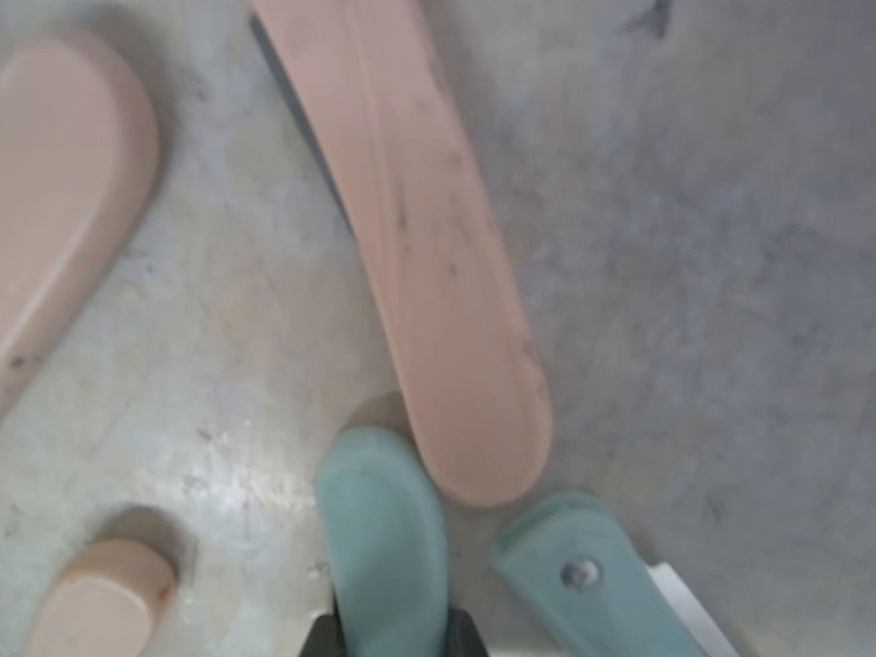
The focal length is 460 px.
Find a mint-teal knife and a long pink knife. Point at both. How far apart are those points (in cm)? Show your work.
Mint-teal knife: pixel (384, 543), depth: about 7.8 cm
Long pink knife: pixel (401, 214), depth: about 6.7 cm
Gap in the image plane: about 4.9 cm
Depth gap = 7.8 - 6.7 = 1.1 cm
Total distance = sqrt(gap in the image plane^2 + depth gap^2) = sqrt(4.9^2 + 1.1^2) = 5.0 cm
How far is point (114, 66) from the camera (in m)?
0.068
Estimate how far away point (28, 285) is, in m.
0.074
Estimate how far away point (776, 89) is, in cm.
6.5
